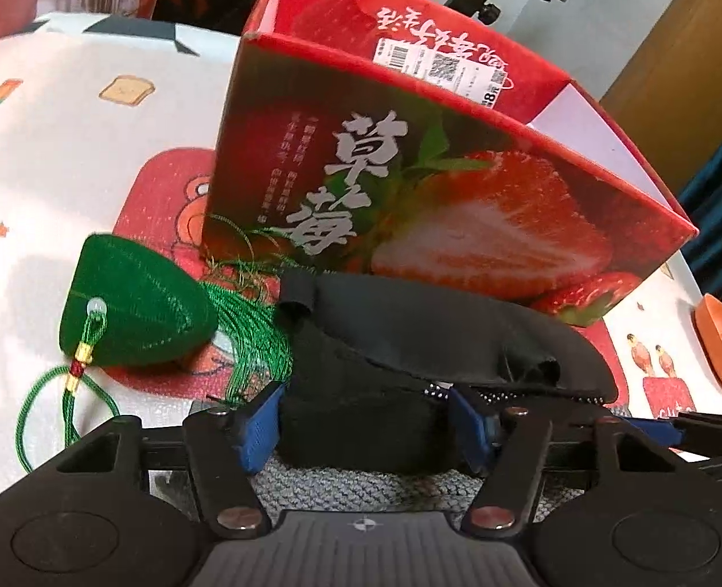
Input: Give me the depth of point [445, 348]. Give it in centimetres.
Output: 19.5 centimetres
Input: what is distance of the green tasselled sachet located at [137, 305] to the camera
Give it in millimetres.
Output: 140 millimetres
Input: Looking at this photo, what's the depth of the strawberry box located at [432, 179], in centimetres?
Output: 19.0 centimetres
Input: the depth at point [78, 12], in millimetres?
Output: 405 millimetres
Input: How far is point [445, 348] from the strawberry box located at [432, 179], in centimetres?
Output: 7.8 centimetres
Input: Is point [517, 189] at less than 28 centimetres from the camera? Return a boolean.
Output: true
